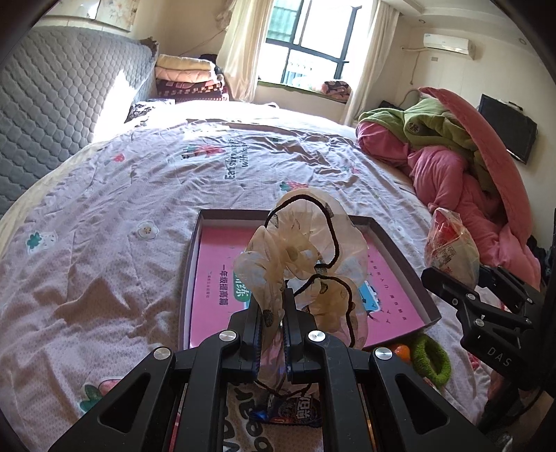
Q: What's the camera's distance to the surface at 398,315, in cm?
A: 23.6 centimeters.
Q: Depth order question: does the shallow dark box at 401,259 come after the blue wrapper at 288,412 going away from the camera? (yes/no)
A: Yes.
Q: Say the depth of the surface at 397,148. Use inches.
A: 31.5 inches.
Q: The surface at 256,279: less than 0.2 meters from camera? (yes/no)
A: Yes.
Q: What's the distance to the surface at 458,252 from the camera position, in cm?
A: 11.8 centimeters.
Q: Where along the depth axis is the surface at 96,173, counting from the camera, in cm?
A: 36.1 centimeters.
